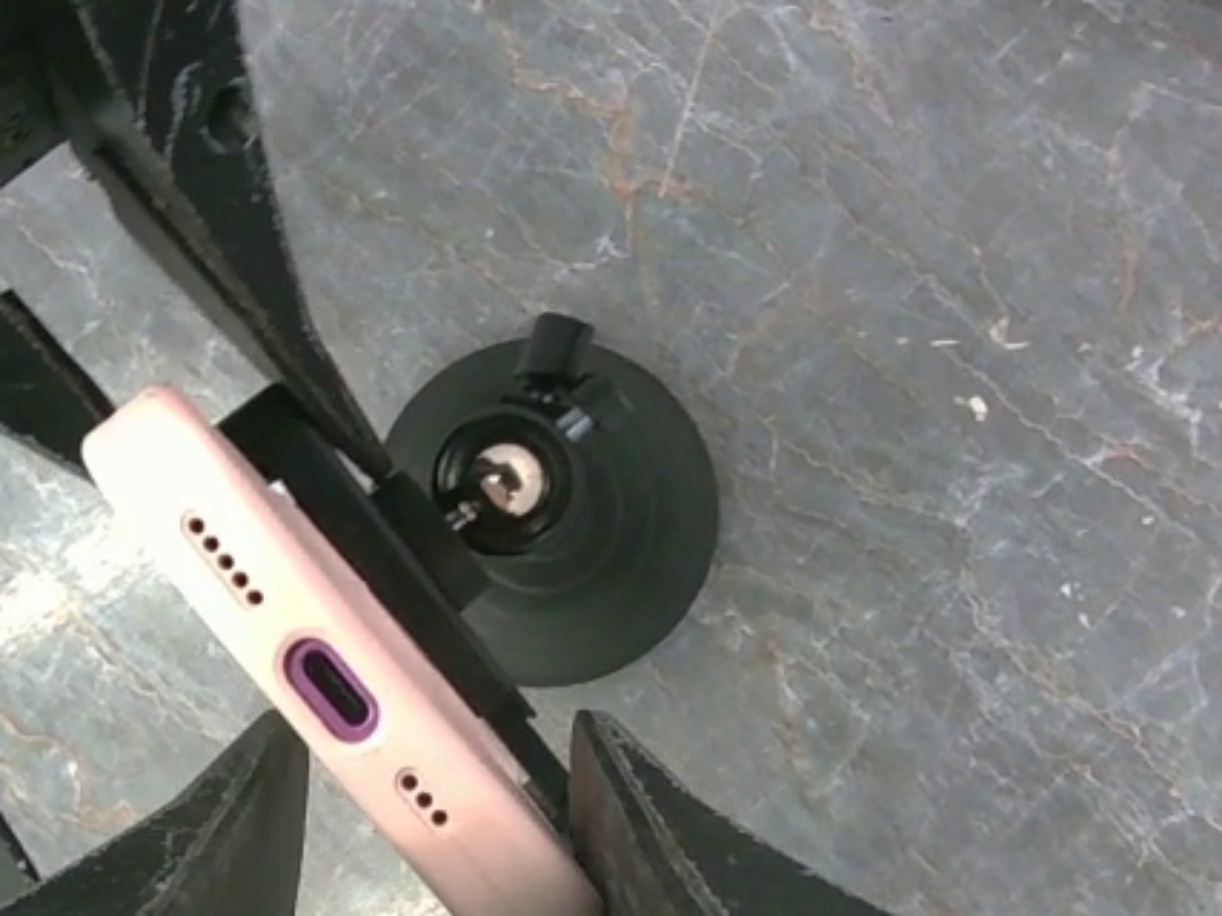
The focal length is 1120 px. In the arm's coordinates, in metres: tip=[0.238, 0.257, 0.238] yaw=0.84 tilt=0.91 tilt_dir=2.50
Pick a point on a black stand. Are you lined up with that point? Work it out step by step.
Black stand: at (608, 573)
Going straight down, the gripper lands at: (438, 739)
Offset right in the picture: about 0.029 m
Offset up in the picture: about 0.033 m
Picture right, in the arm's axes = (cos(yaw), sin(yaw)) = (cos(0.84), sin(0.84)) = (0.667, 0.745)
Picture up, in the arm's axes = (-sin(yaw), cos(yaw)) = (-0.745, 0.667)
Move = offset right * picture right + offset up * picture up = 0.029 * (0.667, 0.745) + 0.033 * (-0.745, 0.667) = (-0.005, 0.044) m
Goal = tip + move = (0.238, 0.257) + (-0.005, 0.044) = (0.233, 0.301) m
Length of the move = sqrt((-0.005)^2 + 0.044^2) = 0.044 m
Lined up (within 0.02 m)? 0.044 >= 0.02, so no
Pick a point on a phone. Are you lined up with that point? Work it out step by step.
Phone: at (276, 593)
Going straight down, the gripper lands at: (438, 739)
Offset right in the picture: about -0.010 m
Offset up in the picture: about 0.018 m
Picture right, in the arm's axes = (cos(yaw), sin(yaw)) = (cos(0.84), sin(0.84)) = (0.667, 0.745)
Picture up, in the arm's axes = (-sin(yaw), cos(yaw)) = (-0.745, 0.667)
Move = offset right * picture right + offset up * picture up = -0.010 * (0.667, 0.745) + 0.018 * (-0.745, 0.667) = (-0.020, 0.005) m
Goal = tip + move = (0.238, 0.257) + (-0.020, 0.005) = (0.218, 0.262) m
Length of the move = sqrt((-0.020)^2 + 0.005^2) = 0.021 m
Lined up (within 0.02 m)? 0.021 >= 0.02, so no
